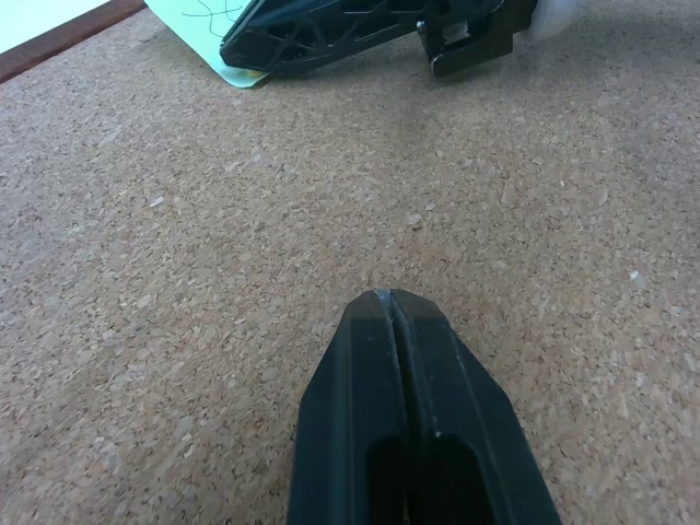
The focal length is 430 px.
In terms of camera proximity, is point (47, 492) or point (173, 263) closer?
point (47, 492)

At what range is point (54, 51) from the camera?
18.4cm

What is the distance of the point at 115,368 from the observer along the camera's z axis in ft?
0.32

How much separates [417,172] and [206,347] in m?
0.08

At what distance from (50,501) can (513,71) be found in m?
0.19

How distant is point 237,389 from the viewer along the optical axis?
9.3cm

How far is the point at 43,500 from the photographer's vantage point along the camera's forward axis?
0.08 m

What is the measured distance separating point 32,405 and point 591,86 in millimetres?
197

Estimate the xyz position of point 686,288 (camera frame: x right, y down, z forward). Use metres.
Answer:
(0.084, 0.005, 0.105)

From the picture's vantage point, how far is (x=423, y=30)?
0.489ft

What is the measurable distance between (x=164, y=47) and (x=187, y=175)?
0.09m

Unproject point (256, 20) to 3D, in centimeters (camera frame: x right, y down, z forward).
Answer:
(-3.2, -8.6, 14.7)

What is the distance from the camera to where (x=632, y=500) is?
0.08 meters

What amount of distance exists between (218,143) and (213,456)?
0.10 meters

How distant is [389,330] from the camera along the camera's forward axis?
0.267 ft

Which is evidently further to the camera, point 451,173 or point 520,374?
point 451,173

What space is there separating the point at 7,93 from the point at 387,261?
0.555 ft

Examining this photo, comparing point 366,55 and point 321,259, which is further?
point 366,55

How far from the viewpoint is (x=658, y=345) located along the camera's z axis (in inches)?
3.79

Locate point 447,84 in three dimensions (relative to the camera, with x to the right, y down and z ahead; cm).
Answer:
(3.7, -6.9, 16.0)

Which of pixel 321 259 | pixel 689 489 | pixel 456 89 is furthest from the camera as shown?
pixel 456 89

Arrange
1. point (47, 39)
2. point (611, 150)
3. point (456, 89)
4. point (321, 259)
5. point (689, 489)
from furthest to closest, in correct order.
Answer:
point (47, 39) → point (456, 89) → point (611, 150) → point (321, 259) → point (689, 489)

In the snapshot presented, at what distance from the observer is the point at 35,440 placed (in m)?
0.09
